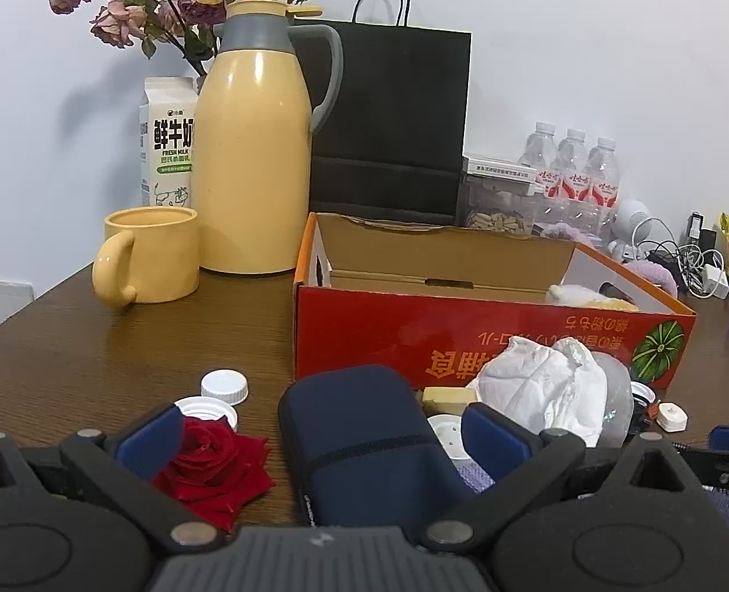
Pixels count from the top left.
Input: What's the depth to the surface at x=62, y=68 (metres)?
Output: Approximately 0.583 m
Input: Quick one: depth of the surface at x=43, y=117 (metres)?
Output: Approximately 0.613 m
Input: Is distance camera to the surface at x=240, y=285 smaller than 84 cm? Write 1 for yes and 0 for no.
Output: 1
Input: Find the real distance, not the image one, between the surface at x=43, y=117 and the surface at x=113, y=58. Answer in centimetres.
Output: Approximately 18.9 cm
